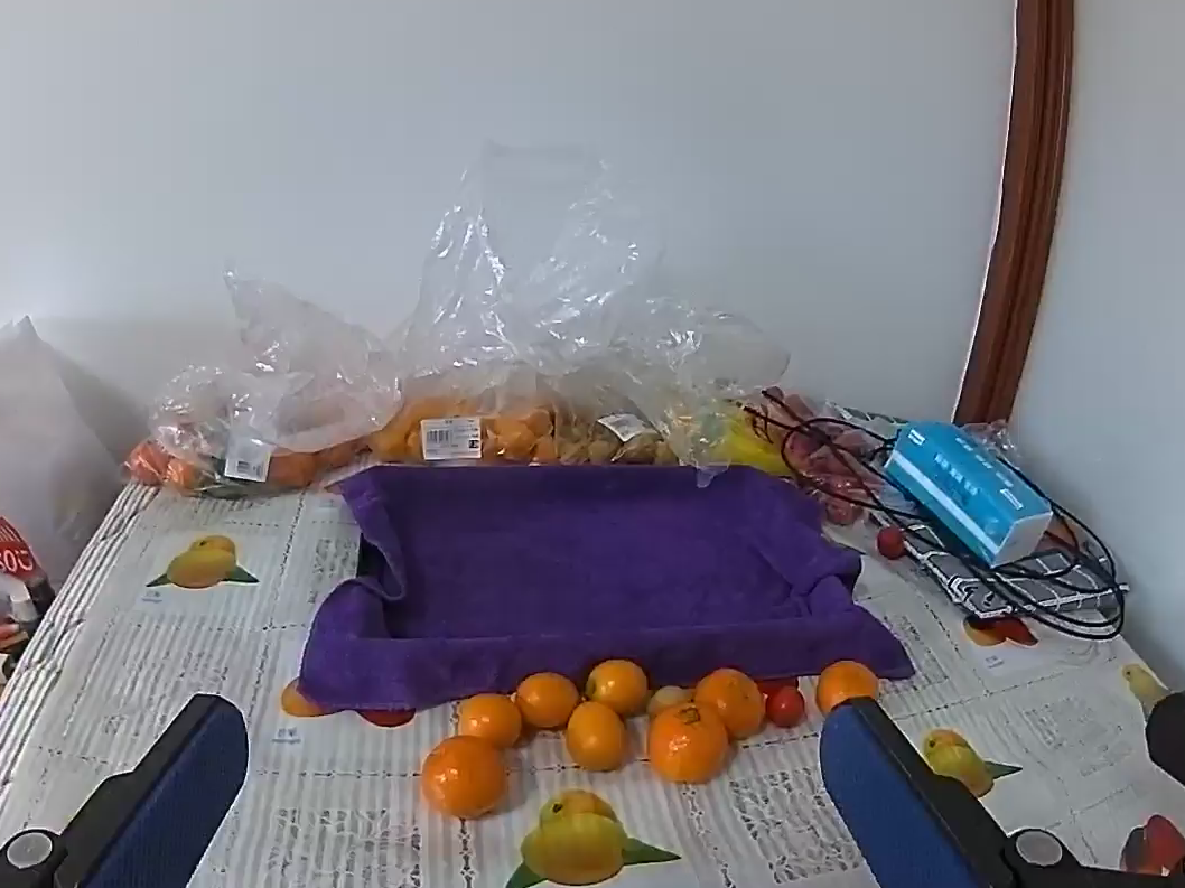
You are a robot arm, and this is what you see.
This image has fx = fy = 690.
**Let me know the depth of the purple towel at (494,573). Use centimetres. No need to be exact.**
49 cm

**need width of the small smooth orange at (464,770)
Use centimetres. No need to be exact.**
4 cm

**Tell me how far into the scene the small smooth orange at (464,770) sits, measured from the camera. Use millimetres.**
312 mm

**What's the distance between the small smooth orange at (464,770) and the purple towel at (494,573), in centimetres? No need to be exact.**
20 cm

